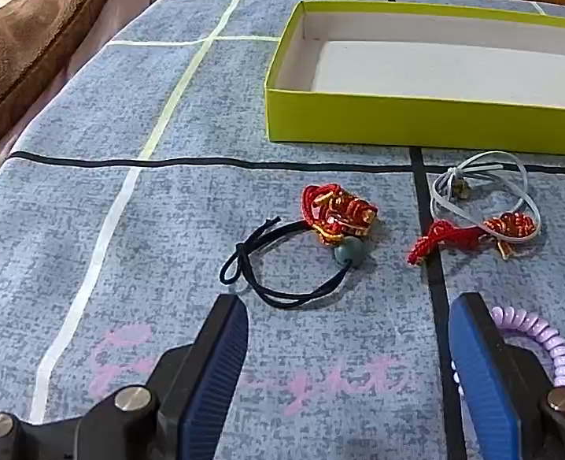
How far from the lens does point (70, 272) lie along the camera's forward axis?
0.21 meters

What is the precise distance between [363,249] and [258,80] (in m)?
0.17

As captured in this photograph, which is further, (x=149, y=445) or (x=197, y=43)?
(x=197, y=43)

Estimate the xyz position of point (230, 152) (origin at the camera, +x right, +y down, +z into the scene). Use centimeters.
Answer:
(-3.0, -4.3, 26.8)

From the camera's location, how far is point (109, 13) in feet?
2.30

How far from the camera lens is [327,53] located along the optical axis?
34.6 cm

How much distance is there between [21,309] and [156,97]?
0.18 meters

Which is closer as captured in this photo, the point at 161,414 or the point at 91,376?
the point at 161,414

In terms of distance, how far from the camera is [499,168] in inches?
8.81

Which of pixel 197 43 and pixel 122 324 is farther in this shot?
pixel 197 43

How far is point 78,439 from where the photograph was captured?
0.07 metres

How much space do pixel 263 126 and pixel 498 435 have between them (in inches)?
9.49

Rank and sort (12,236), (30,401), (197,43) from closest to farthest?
(30,401)
(12,236)
(197,43)

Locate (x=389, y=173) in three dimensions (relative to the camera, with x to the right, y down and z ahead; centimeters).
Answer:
(5.5, -2.9, 24.7)

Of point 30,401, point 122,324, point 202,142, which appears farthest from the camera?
point 202,142

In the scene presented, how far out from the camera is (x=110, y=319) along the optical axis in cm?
19.6

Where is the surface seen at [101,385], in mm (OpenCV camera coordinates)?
(-71, 60, 171)

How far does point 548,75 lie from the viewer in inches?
12.17

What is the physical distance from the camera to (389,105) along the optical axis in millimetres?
242

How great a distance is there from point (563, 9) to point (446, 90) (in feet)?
0.82

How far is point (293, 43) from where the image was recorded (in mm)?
326

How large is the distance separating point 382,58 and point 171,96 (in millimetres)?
156

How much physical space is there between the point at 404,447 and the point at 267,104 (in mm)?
185
